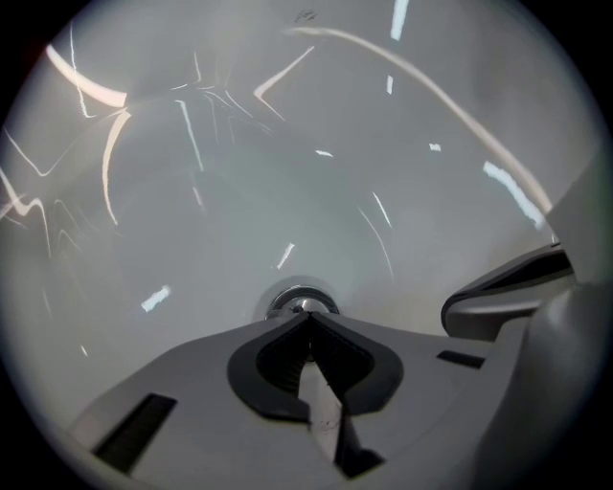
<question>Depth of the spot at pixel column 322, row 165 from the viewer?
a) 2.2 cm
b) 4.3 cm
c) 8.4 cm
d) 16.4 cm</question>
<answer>d</answer>
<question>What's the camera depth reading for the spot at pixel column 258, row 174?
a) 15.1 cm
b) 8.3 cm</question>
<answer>a</answer>
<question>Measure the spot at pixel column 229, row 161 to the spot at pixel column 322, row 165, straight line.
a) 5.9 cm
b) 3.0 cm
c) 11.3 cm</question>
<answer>c</answer>
